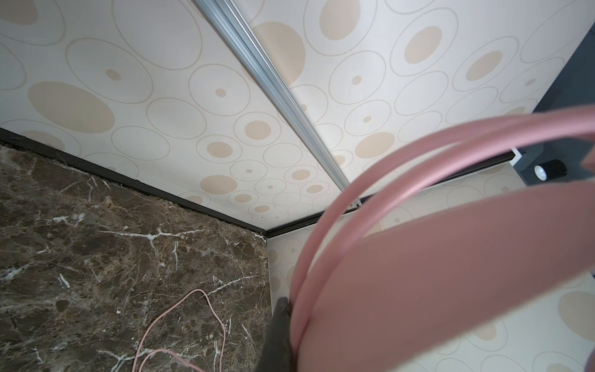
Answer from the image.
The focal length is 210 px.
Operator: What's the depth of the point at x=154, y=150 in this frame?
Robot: 47.2 cm
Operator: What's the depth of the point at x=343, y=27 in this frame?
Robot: 31.7 cm
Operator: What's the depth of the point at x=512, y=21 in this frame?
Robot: 35.0 cm
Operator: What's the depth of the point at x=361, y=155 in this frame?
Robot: 60.8 cm
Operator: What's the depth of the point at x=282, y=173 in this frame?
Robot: 63.3 cm
